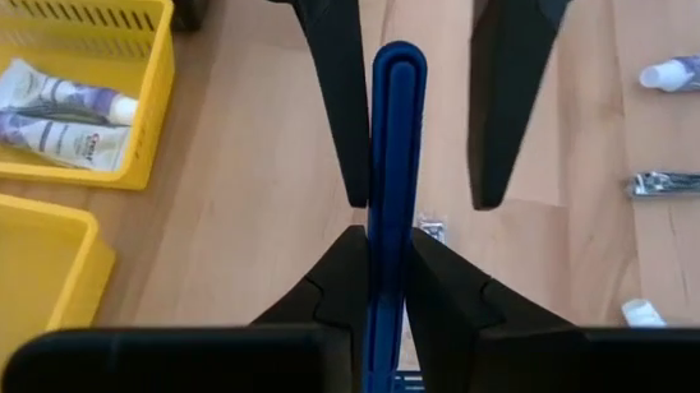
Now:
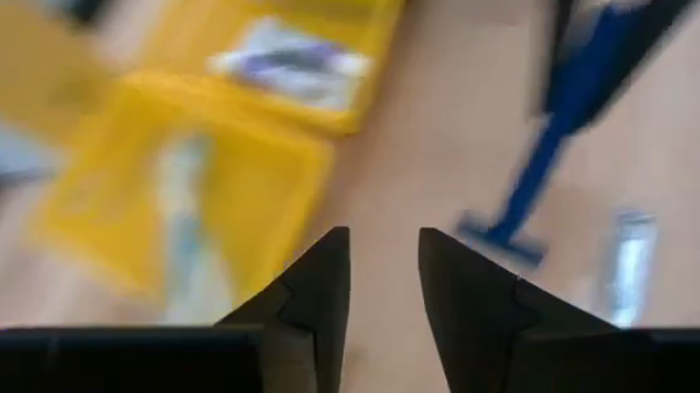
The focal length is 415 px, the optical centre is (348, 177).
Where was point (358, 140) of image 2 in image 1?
[149, 194]
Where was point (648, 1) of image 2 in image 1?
moved
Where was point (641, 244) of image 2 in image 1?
hidden
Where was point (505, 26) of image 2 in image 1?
[295, 56]
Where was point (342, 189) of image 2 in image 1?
[136, 253]
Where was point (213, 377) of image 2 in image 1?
on the gripper
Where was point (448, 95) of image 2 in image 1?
[245, 132]
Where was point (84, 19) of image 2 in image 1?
out of view
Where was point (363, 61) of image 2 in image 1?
[140, 107]
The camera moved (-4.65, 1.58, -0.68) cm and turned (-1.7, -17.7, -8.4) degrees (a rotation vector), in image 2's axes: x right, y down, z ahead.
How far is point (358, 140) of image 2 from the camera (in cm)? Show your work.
Same point in image 1: (149, 194)
Lens distortion: small
Without the rotation = (149, 194) rotated by (1.7, 17.7, 8.4) degrees = (290, 163)
Disparity in x = 290 − 358 = -68 px
Pixels from centre = 290 − 348 = -58 px
Depth = (focal length × move right − pixels from centre × move ahead) ÷ disparity = (415 × (-4.65) − (-58) × (-0.68)) ÷ (-68) = (-1929.75 − 39.44) ÷ (-68) = -1969.19 ÷ (-68) = 29.0 cm
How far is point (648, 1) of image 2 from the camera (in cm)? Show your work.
Same point in image 1: it moved, so can't triangulate
Estimated depth ≈ 11.7 cm
